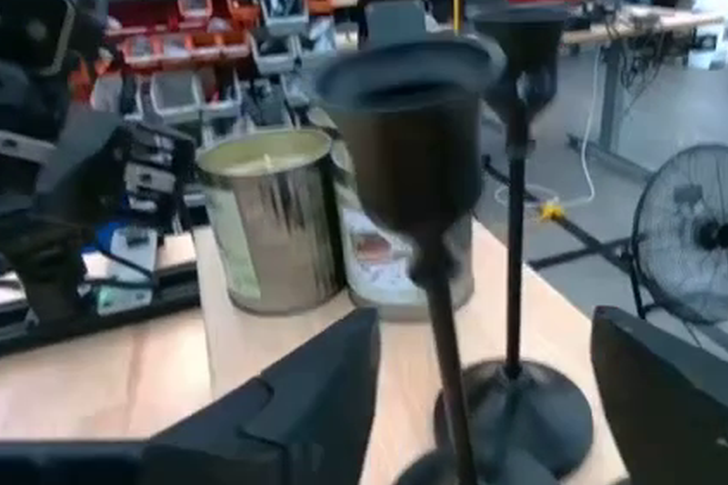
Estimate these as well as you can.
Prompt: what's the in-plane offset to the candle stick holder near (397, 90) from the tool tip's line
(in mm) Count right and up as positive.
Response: [-16, 46]

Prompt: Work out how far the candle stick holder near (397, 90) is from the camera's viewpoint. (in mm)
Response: 90

